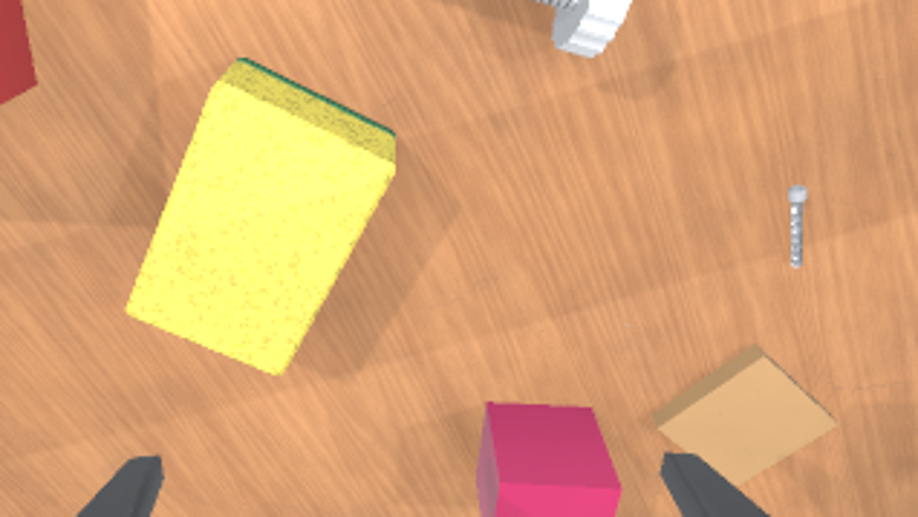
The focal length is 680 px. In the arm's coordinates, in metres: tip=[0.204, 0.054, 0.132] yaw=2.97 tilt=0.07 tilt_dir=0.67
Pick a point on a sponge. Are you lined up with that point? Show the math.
Sponge: at (261, 218)
Spot straight below the gripper: (405, 197)
Error right in the image ≈ -0.050 m
Error up in the image ≈ 0.008 m (as if seen from straight overhead; perspective puts the point's pixel below the landing spot)
Image right, in the arm's axes = (cos(yaw), sin(yaw)) = (cos(2.97), sin(2.97)) = (-0.985, 0.171)
Image up, in the arm's axes = (-sin(yaw), cos(yaw)) = (-0.171, -0.985)
Move = error right · image right + error up · image up = -0.050 · (-0.985, 0.171) + 0.008 · (-0.171, -0.985) = (0.048, -0.016) m
Target = tip + move = (0.204, 0.054) + (0.048, -0.016) = (0.252, 0.038) m
Length of the move = √(0.048² + (-0.016)²) = 0.051 m
Lined up (within 0.02 m)? 0.051 ≥ 0.02, so no
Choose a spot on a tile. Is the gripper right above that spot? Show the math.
Tile: at (743, 417)
Spot straight below the gripper: (405, 197)
Error right in the image ≈ 0.149 m
Error up in the image ≈ -0.099 m
Image right, in the arm's axes = (cos(yaw), sin(yaw)) = (cos(2.97), sin(2.97)) = (-0.985, 0.171)
Image up, in the arm's axes = (-sin(yaw), cos(yaw)) = (-0.171, -0.985)
Move = error right · image right + error up · image up = 0.149 · (-0.985, 0.171) + (-0.099) · (-0.171, -0.985) = (-0.130, 0.123) m
Target = tip + move = (0.204, 0.054) + (-0.130, 0.123) = (0.074, 0.177) m
Length of the move = √((-0.130)² + 0.123²) = 0.179 m
Lined up (within 0.02 m)? 0.179 ≥ 0.02, so no
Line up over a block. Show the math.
Block: at (544, 486)
Spot straight below the gripper: (405, 197)
Error right in the image ≈ 0.056 m
Error up in the image ≈ -0.103 m
Image right, in the arm's axes = (cos(yaw), sin(yaw)) = (cos(2.97), sin(2.97)) = (-0.985, 0.171)
Image up, in the arm's axes = (-sin(yaw), cos(yaw)) = (-0.171, -0.985)
Move = error right · image right + error up · image up = 0.056 · (-0.985, 0.171) + (-0.103) · (-0.171, -0.985) = (-0.038, 0.111) m
Target = tip + move = (0.204, 0.054) + (-0.038, 0.111) = (0.166, 0.165) m
Length of the move = √((-0.038)² + 0.111²) = 0.117 m
Lined up before the move (within 0.02 m)? 0.117 ≥ 0.02, so no
